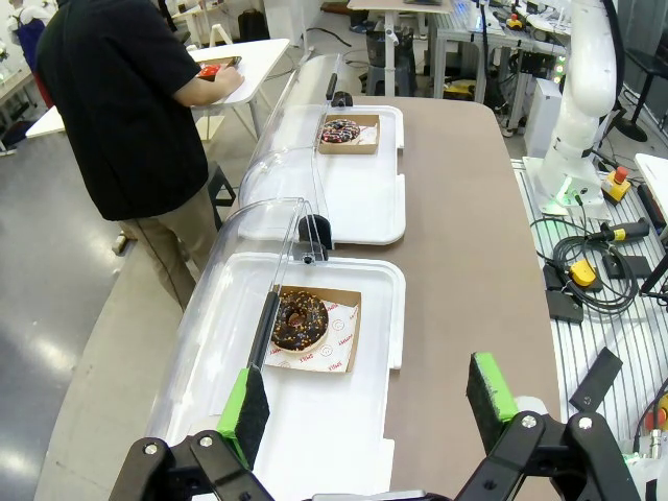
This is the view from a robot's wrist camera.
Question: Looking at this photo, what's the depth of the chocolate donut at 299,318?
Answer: 537 millimeters

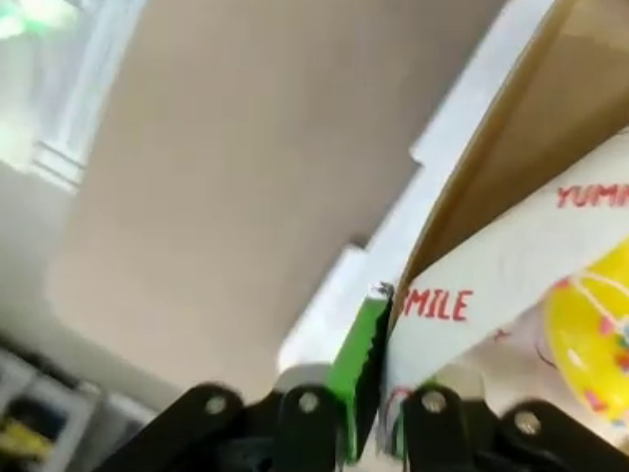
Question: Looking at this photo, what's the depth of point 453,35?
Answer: 435 millimeters

